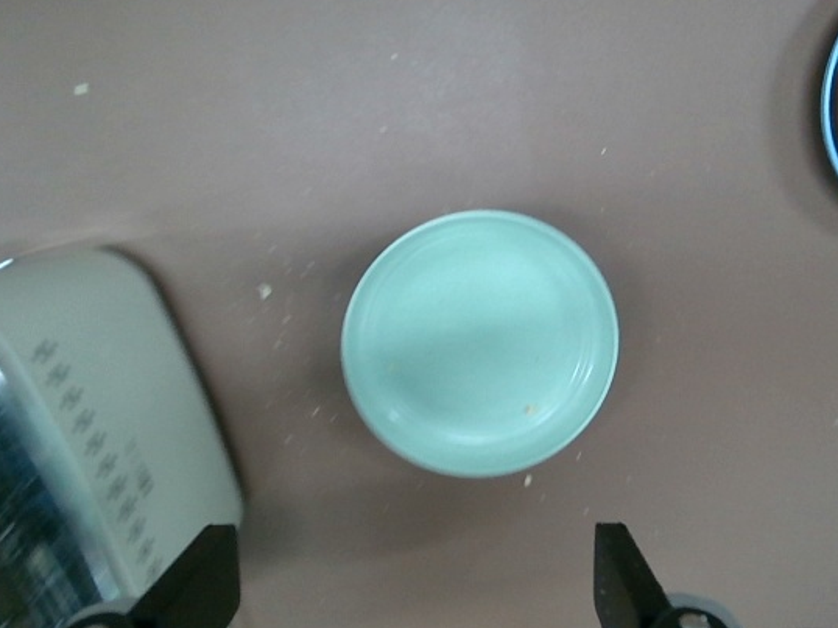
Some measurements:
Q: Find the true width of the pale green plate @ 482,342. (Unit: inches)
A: about 7.9 in
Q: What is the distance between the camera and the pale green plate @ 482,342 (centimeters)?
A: about 45.2 cm
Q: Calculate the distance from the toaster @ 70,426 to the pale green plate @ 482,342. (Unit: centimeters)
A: about 26.4 cm
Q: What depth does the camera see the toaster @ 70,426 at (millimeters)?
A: about 292 mm
